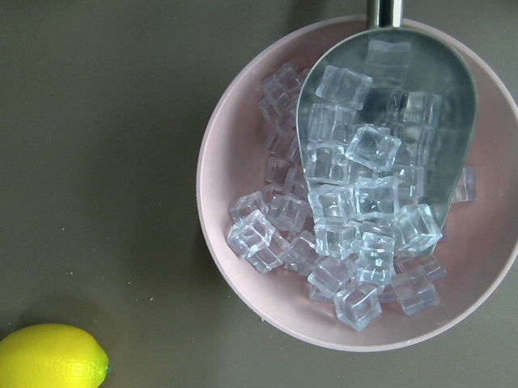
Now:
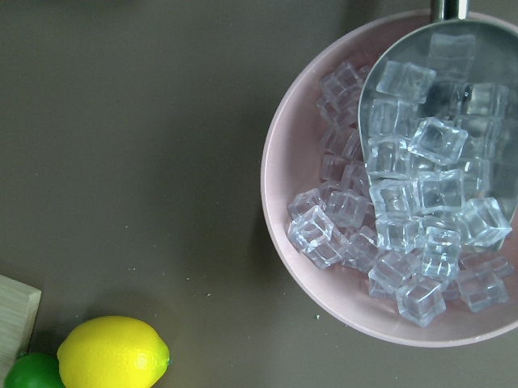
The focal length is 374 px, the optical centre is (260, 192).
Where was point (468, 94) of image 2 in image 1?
[404, 101]
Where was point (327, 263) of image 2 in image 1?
[268, 268]
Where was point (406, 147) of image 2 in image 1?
[344, 153]
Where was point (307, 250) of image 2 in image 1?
[247, 256]
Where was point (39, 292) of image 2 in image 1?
out of view
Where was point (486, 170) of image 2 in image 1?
[420, 176]
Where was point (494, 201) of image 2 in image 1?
[426, 207]
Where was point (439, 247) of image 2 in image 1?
[373, 254]
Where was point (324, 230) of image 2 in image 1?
[264, 235]
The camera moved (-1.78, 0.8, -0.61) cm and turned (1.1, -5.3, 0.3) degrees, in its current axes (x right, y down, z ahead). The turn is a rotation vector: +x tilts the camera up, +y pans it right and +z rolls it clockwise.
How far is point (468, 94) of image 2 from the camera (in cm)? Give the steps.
In image 1: (404, 101)
Lens distortion: small
Corrected for the turn = (404, 101) rotated by (-1.1, 5.3, -0.3) degrees = (444, 104)
Disparity in x = 444 - 468 = -24 px
Pixels from centre = 444 - 260 = 184 px
Depth = (focal length × move right - pixels from centre × move ahead) / disparity = (374 × (-1.78) - 184 × (-0.61)) / (-24) = (-665.72 - (-112.24)) / (-24) = -553.48 / (-24) = 23.1 cm
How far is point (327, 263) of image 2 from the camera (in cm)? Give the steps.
In image 1: (268, 268)
Lens distortion: small
Corrected for the turn = (268, 268) rotated by (-1.1, 5.3, -0.3) degrees = (303, 276)
Disparity in x = 303 - 327 = -24 px
Pixels from centre = 303 - 260 = 43 px
Depth = (focal length × move right - pixels from centre × move ahead) / disparity = (374 × (-1.78) - 43 × (-0.61)) / (-24) = (-665.72 - (-26.23)) / (-24) = -639.49 / (-24) = 26.6 cm
